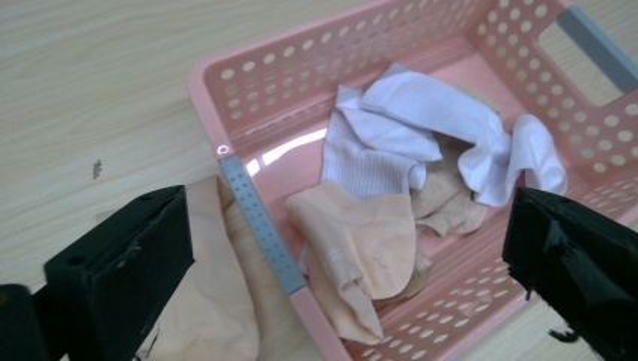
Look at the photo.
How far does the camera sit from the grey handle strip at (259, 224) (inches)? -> 6.6 in
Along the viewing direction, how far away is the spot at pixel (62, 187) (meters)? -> 0.245 m
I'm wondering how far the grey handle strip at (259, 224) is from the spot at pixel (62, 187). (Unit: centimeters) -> 18.1 cm
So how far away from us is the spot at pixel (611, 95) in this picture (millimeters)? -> 348 mm
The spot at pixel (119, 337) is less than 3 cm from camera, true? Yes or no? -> No
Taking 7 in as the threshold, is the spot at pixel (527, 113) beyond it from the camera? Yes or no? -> Yes
